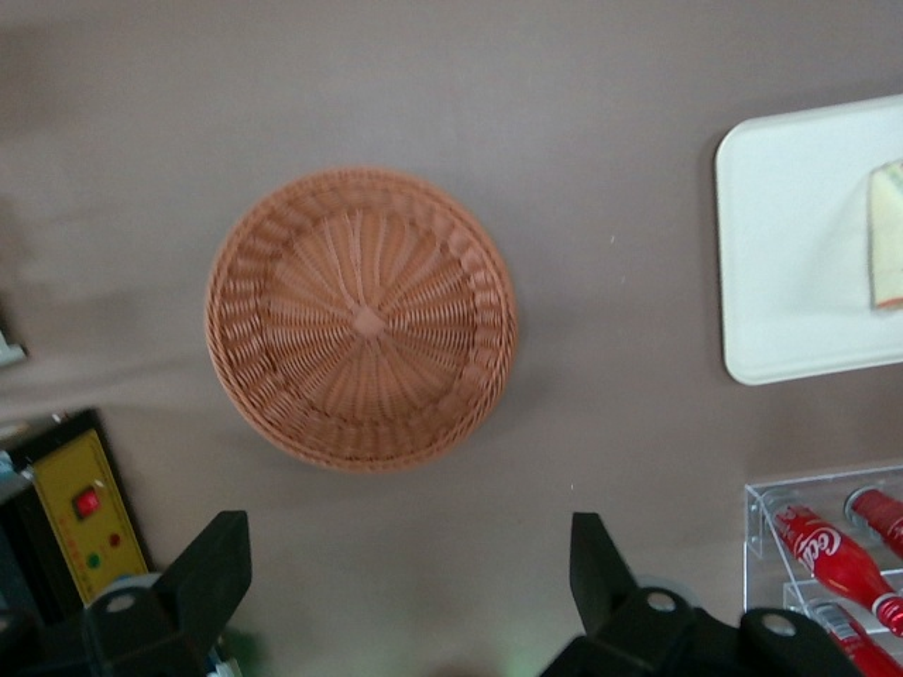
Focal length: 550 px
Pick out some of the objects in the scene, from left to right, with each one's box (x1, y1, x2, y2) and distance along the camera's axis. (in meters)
- yellow black control box: [0, 410, 148, 622]; 0.514 m
- round wicker basket: [206, 168, 516, 471]; 0.552 m
- white tray: [715, 96, 903, 385]; 0.539 m
- clear plastic container: [744, 465, 903, 660]; 0.643 m
- red coca-cola bottle: [772, 502, 903, 636]; 0.510 m
- red coca-cola bottle: [811, 602, 903, 677]; 0.542 m

